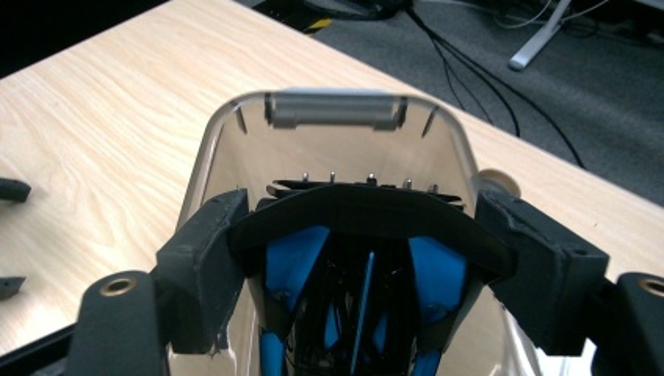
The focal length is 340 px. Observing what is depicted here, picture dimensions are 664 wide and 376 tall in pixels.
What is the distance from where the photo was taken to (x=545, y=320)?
0.067 m

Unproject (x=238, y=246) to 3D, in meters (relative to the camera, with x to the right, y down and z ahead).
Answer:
(-0.021, 0.013, 0.077)

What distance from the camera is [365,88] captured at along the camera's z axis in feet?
1.422

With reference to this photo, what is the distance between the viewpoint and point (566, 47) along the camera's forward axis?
1.590 metres

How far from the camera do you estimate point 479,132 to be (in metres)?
0.399

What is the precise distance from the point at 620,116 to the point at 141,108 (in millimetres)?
1679

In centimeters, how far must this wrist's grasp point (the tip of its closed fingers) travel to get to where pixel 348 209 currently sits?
4.0

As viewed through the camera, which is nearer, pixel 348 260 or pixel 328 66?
pixel 348 260

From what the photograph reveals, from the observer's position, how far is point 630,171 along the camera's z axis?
3.891 feet

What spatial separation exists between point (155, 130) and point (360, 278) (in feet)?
1.203

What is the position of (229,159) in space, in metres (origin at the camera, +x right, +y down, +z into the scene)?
(-0.068, -0.019, 0.228)

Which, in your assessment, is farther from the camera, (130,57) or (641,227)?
(130,57)

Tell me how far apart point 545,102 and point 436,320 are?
62.36 inches

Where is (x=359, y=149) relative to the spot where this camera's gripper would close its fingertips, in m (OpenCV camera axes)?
(0.013, -0.037, 0.159)

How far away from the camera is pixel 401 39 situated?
1.577 m

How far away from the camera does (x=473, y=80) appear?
1431 millimetres

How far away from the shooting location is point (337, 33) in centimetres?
158.2

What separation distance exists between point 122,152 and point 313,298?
354 millimetres

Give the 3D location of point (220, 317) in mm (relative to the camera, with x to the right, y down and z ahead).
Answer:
(-24, 28, 73)

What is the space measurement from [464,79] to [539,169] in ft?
3.929

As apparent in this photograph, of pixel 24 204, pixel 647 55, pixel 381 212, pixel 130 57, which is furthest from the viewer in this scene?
pixel 647 55

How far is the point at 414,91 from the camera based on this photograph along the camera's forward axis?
1.425 feet

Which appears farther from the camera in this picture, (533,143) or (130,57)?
(533,143)

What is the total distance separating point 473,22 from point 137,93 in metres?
1.729

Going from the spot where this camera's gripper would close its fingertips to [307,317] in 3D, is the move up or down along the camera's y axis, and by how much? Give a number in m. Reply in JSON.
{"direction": "down", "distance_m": 0.027}

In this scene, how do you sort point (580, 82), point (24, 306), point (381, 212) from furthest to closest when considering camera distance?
1. point (580, 82)
2. point (24, 306)
3. point (381, 212)

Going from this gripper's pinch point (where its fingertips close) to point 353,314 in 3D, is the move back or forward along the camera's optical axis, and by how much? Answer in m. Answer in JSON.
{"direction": "back", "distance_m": 0.025}
